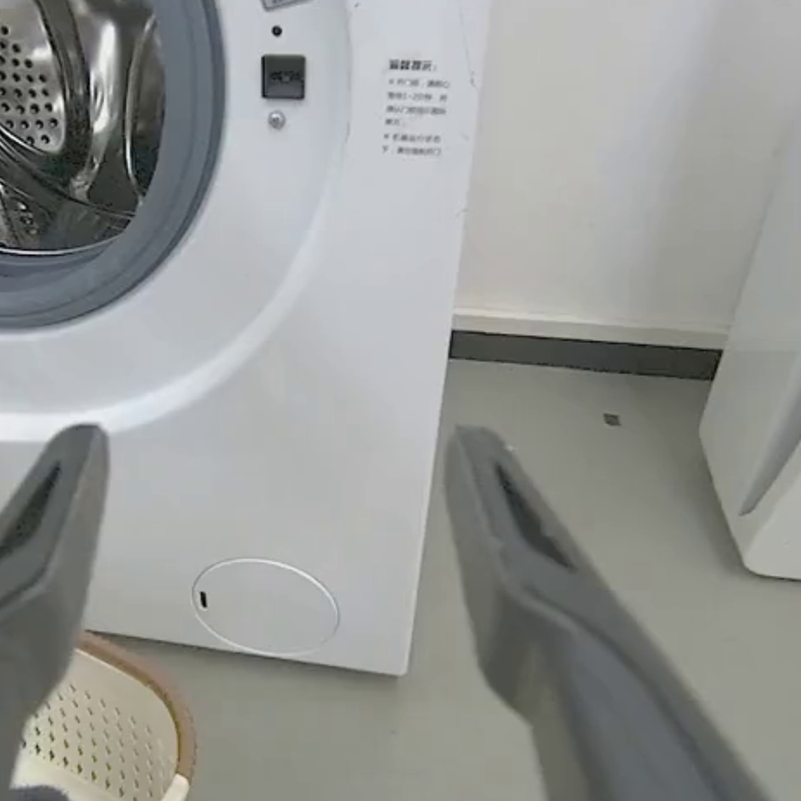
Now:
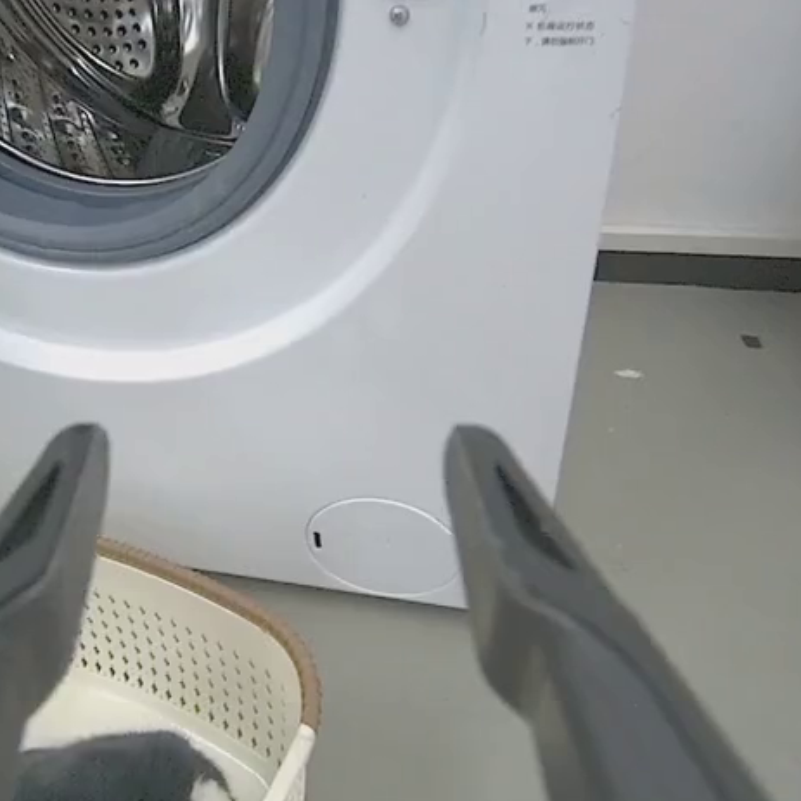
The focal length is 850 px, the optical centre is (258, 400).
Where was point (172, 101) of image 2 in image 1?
[80, 175]
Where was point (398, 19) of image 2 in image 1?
[276, 123]
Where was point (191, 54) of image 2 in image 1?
[101, 133]
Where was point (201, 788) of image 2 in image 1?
out of view
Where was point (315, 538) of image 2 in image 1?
[201, 598]
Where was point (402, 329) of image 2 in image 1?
[281, 398]
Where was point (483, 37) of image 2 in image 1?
[348, 143]
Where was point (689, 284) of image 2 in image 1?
[559, 366]
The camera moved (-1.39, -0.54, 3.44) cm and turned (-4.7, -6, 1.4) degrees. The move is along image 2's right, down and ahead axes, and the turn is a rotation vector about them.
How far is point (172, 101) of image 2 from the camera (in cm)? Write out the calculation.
In image 1: (80, 175)
Lens distortion: small
Without the rotation = (80, 175) rotated by (4.7, 6, -1.4) degrees = (162, 106)
Disparity in x = 162 - 172 = -10 px
Pixels from centre = 162 - 258 = -96 px
Depth = (focal length * move right - pixels from centre * move ahead) / disparity = (850 * (-1.39) - (-96) * 3.44) / (-10) = (-1181.5 - (-330.24)) / (-10) = -851.26 / (-10) = 85.1 cm
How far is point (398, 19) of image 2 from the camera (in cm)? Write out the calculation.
In image 1: (276, 123)
Lens distortion: small
Without the rotation = (276, 123) rotated by (4.7, 6, -1.4) degrees = (360, 40)
Disparity in x = 360 - 398 = -38 px
Pixels from centre = 360 - 258 = 102 px
Depth = (focal length * move right - pixels from centre * move ahead) / disparity = (850 * (-1.39) - 102 * 3.44) / (-38) = (-1181.5 - 350.88) / (-38) = -1532.38 / (-38) = 40.3 cm
